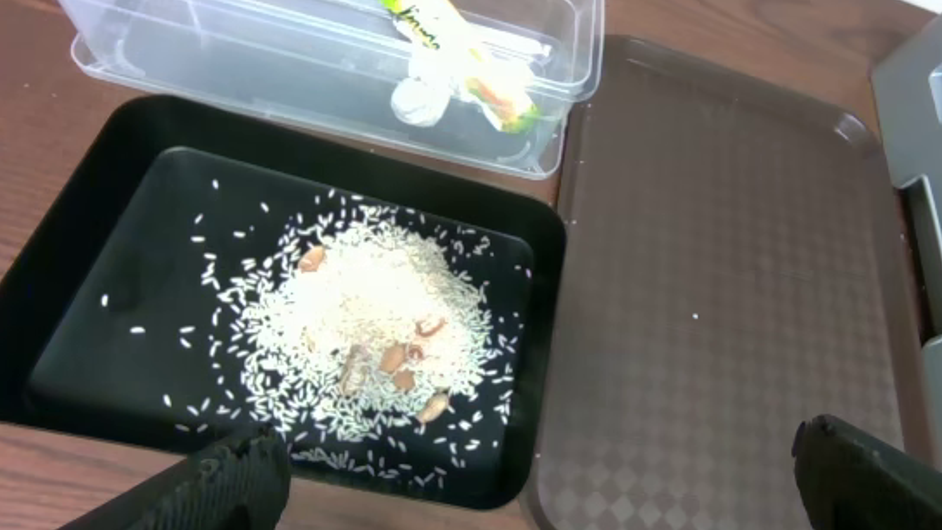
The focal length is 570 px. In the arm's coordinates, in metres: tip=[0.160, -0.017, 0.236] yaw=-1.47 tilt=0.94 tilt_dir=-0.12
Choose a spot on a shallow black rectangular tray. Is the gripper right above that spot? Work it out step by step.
Shallow black rectangular tray: pixel (77, 378)
Spot straight below the gripper: (408, 499)
Error right in the picture ≈ -0.173 m
Error up in the picture ≈ 0.054 m
Picture right, in the arm's axes = (cos(yaw), sin(yaw)) = (cos(-1.47), sin(-1.47)) = (0.101, -0.995)
Picture up, in the arm's axes = (-sin(yaw), cos(yaw)) = (0.995, 0.101)
Move = error right × picture right + error up × picture up = -0.173 × (0.101, -0.995) + 0.054 × (0.995, 0.101) = (0.036, 0.178) m
Goal = tip + move = (0.160, -0.017) + (0.036, 0.178) = (0.196, 0.161) m
Distance to move = √(0.036² + 0.178²) = 0.182 m
Lined up (within 0.02 m)? 0.182 ≥ 0.02, so no
